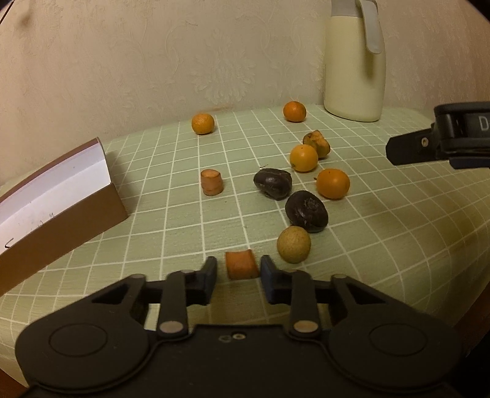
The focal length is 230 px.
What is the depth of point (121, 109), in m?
0.421
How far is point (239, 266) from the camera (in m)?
0.156
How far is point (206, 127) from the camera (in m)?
0.365
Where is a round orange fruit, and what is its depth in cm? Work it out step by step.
Pixel: (303, 156)
Endpoints: (304, 144), (304, 172)
Size in the image = 172 - 144 = 28 px
Real size ≈ 3.3 cm
Distance = focal length · real size / size in the image = 230 · 3.3 / 28 = 27.1 cm
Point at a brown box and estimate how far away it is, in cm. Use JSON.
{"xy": [45, 208], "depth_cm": 26.5}
